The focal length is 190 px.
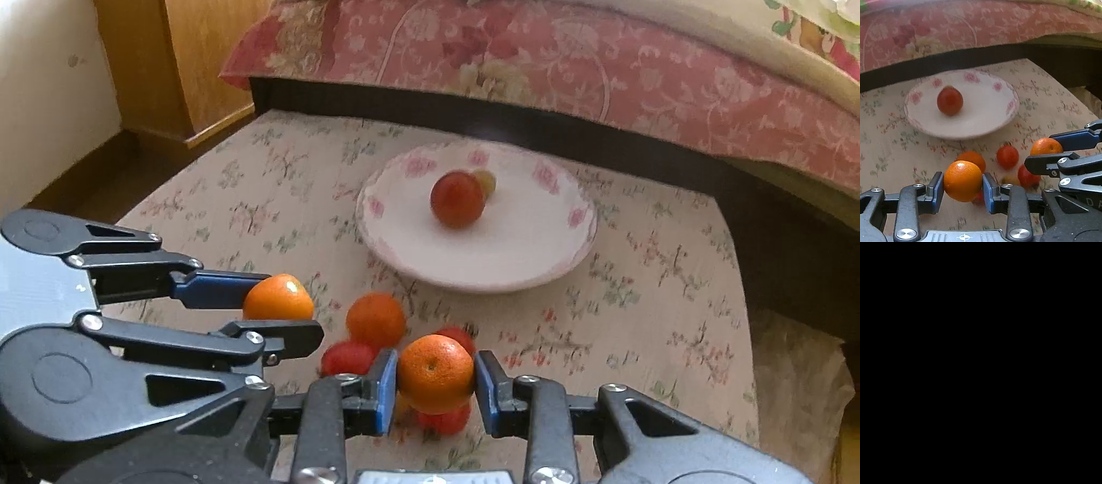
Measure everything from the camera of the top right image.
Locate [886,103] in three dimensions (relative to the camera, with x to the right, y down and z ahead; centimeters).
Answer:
(-18.1, -3.5, 34.1)

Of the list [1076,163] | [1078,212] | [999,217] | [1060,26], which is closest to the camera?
[1078,212]

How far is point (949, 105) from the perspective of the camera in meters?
0.29

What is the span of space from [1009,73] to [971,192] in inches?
13.53

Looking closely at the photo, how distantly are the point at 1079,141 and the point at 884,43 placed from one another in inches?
14.99

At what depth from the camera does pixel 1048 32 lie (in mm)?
453

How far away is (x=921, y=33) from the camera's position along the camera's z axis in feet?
1.17

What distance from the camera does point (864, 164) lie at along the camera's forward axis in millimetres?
233

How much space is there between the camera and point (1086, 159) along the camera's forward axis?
10.8 centimetres

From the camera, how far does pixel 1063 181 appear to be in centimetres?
10.2

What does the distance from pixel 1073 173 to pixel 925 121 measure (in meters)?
0.23

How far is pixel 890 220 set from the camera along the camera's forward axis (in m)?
0.18

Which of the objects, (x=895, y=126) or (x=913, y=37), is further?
(x=913, y=37)

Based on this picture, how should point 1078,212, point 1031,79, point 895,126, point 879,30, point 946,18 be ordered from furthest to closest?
point 1031,79
point 946,18
point 879,30
point 895,126
point 1078,212

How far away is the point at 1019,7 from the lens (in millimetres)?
408

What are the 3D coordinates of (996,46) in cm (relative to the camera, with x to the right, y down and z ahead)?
(3.8, -17.4, 42.7)

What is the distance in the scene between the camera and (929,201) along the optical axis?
0.319 feet

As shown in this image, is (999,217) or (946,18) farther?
(946,18)

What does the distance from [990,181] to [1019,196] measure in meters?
0.04

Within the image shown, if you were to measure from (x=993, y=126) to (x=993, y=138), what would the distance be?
18 millimetres

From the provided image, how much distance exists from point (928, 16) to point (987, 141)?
28.6 cm

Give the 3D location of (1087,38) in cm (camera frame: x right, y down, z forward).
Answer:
(34.6, -26.7, 51.3)

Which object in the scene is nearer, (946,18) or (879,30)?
(879,30)
